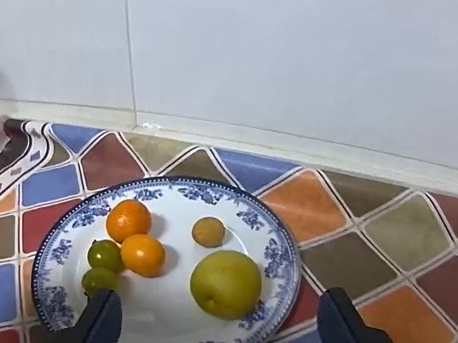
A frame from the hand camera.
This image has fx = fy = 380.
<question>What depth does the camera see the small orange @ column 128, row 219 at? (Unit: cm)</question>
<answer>~30 cm</answer>
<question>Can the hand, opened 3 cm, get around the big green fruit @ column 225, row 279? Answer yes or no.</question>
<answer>no</answer>
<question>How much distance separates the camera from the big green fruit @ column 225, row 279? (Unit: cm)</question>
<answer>~24 cm</answer>
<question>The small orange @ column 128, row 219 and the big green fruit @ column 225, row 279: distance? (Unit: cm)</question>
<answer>~11 cm</answer>
